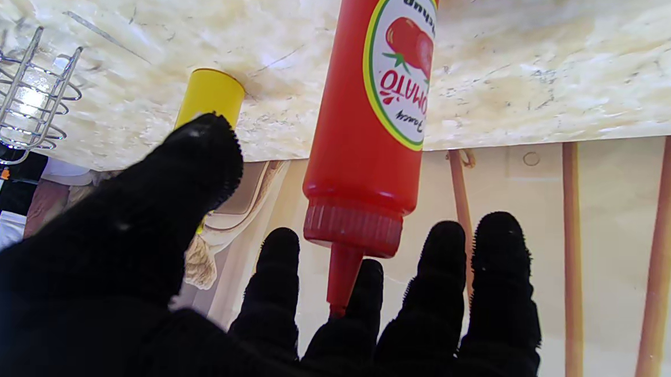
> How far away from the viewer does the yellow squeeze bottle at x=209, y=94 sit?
About 253 mm.
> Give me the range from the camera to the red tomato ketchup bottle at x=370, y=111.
About 116 mm.
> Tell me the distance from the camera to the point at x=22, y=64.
About 224 mm.
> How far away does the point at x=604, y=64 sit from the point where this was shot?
About 192 mm.
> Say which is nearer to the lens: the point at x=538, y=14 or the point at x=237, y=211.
The point at x=538, y=14.
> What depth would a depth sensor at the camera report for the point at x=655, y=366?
About 235 mm.
